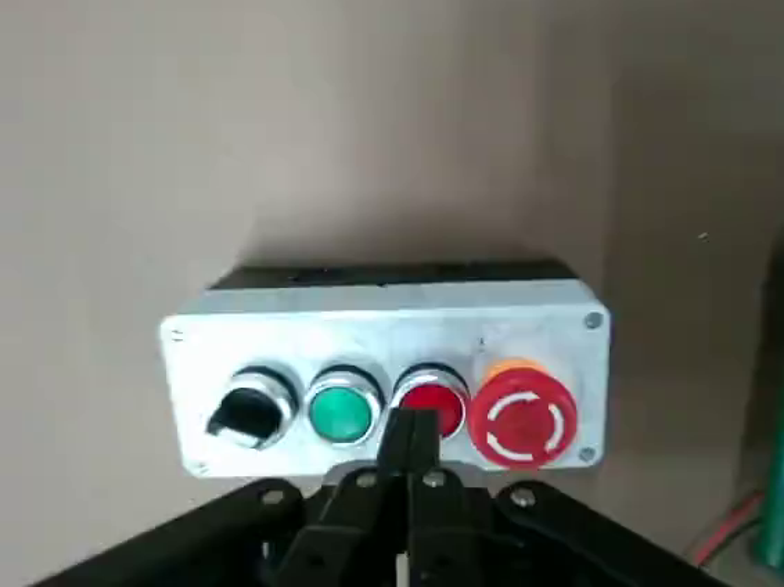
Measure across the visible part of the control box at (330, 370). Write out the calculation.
True span ≈ 16.9 cm
Opposite edges: (167, 374), (606, 364)
Span in pixels = sqrt((606 - 167)^2 + (374 - 364)^2) = 439 px
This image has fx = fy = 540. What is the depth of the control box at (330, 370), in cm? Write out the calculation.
Distance from the camera = focal length * true span / span in pixels = 540 * 16.9 / 439 = 20.8 cm
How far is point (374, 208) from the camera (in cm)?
25.6
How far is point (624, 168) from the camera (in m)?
0.251
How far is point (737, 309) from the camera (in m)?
0.268
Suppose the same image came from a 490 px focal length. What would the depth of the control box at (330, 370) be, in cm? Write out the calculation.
Distance from the camera = focal length * true span / span in pixels = 490 * 16.9 / 439 = 18.9 cm
